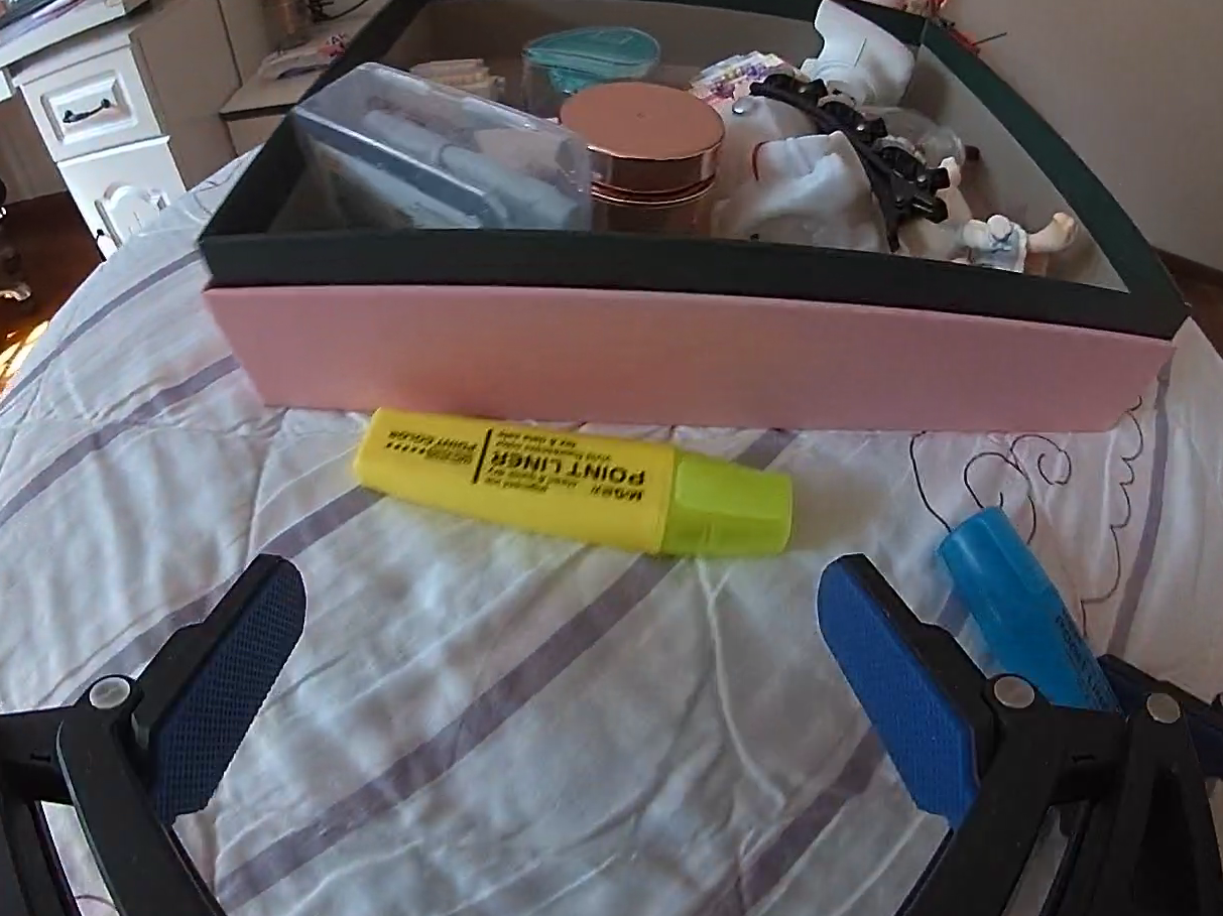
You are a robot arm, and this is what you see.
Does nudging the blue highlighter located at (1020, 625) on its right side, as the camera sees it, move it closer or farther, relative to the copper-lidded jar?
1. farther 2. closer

2.

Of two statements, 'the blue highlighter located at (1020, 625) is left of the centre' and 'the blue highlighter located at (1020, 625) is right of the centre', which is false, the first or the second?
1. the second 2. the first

2.

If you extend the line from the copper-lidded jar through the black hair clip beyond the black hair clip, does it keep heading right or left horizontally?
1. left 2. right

2.

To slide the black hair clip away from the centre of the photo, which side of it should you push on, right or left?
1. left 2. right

1.

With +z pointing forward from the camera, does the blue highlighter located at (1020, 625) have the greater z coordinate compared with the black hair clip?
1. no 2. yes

1.

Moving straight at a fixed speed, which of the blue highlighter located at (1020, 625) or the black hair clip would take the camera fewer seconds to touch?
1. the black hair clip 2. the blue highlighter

2.

